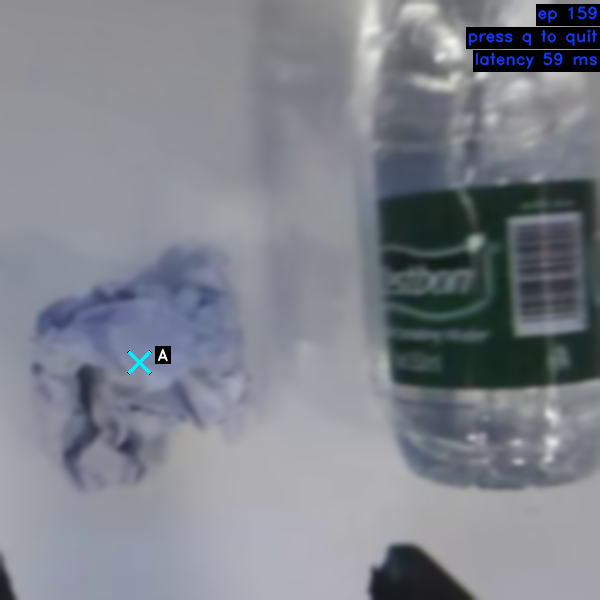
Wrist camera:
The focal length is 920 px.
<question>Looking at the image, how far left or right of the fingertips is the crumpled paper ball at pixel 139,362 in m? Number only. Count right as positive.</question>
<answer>-0.010</answer>
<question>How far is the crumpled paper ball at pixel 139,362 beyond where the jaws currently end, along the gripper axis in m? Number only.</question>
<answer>0.119</answer>
